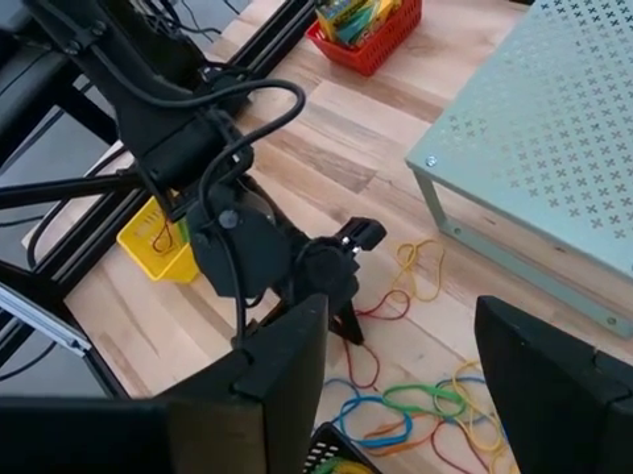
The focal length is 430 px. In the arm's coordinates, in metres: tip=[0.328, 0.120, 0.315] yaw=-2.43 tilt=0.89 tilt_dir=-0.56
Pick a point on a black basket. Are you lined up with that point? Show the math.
Black basket: pixel (330, 443)
Spot straight below the gripper: (497, 418)
Offset right in the picture ≈ -0.141 m
Offset up in the picture ≈ -0.021 m
Picture right, in the arm's axes = (cos(yaw), sin(yaw)) = (cos(-2.43), sin(-2.43)) = (-0.757, -0.653)
Picture up, in the arm's axes = (-sin(yaw), cos(yaw)) = (0.653, -0.757)
Move = offset right * picture right + offset up * picture up = -0.141 * (-0.757, -0.653) + (-0.021) * (0.653, -0.757) = (0.093, 0.108) m
New position = tip + move = (0.328, 0.120) + (0.093, 0.108) = (0.421, 0.228) m
Distance to move = sqrt(0.093^2 + 0.108^2) = 0.143 m
Lined up (within 0.02 m)? 0.143 >= 0.02, so no
